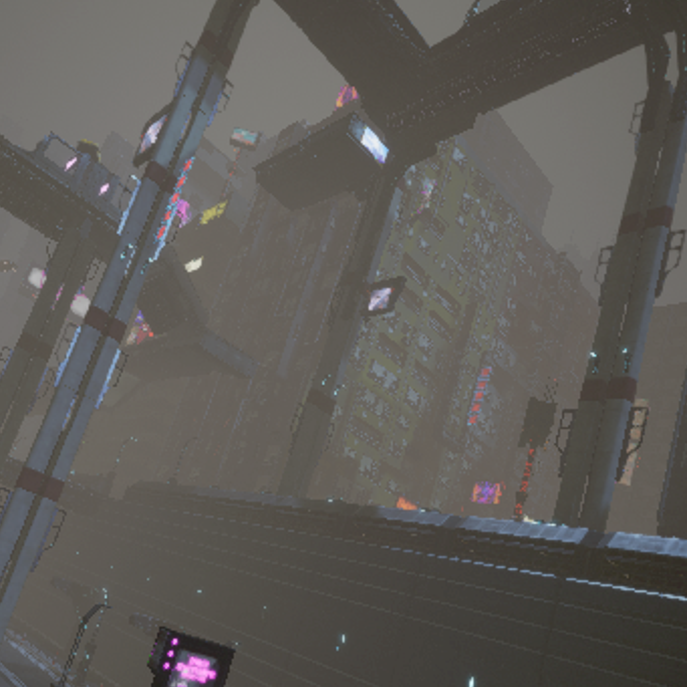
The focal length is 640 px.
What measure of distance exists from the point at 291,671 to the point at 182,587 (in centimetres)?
1143

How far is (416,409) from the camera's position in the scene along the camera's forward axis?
69344 mm

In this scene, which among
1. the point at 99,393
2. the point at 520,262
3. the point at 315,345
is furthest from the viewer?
the point at 520,262

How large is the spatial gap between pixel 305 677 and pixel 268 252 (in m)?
50.3

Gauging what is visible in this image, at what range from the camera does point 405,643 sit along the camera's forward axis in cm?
2635

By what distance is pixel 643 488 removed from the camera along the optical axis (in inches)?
3342

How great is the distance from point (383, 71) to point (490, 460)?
47.3 meters

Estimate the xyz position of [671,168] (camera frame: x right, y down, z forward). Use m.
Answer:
(15.27, -7.87, 36.48)

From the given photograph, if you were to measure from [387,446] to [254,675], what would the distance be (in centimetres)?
3680

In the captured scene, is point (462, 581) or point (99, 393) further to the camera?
point (99, 393)

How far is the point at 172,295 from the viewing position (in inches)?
1997

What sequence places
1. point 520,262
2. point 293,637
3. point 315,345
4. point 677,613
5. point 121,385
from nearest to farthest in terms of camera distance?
1. point 677,613
2. point 293,637
3. point 315,345
4. point 121,385
5. point 520,262

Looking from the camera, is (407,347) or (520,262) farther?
(520,262)

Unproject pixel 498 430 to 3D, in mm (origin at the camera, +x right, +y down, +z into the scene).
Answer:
(17765, 10794, 79988)

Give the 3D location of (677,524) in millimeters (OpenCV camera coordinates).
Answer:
(15328, 8746, 32253)

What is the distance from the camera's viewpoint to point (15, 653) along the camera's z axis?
112 ft

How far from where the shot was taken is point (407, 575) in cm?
2786

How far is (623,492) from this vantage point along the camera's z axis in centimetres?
8342

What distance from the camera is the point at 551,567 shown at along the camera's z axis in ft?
81.6

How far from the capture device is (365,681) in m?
26.3

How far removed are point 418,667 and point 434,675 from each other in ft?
2.68

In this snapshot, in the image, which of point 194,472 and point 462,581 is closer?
point 462,581

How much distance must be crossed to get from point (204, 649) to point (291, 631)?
16.2 meters
